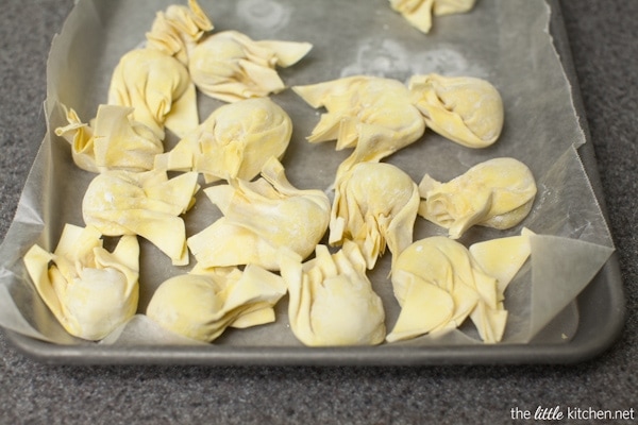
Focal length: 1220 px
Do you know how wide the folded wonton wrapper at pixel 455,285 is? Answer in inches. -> 2.1
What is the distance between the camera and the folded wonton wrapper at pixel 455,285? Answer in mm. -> 552
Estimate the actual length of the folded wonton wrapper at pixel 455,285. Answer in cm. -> 7.4
